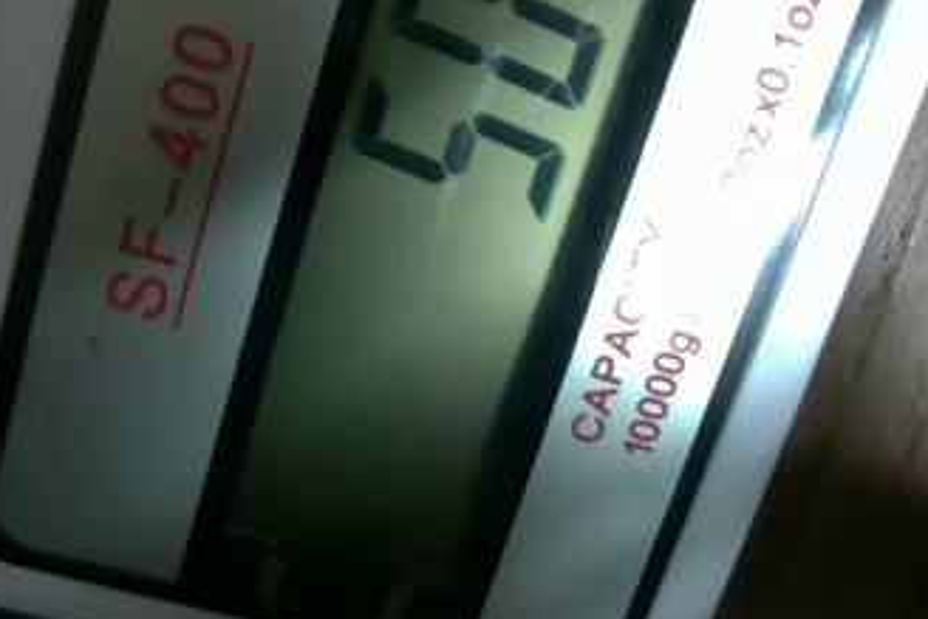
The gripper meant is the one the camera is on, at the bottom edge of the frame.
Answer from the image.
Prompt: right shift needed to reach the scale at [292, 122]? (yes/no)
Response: no

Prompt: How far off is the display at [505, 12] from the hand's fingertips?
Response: roughly 0.060 metres

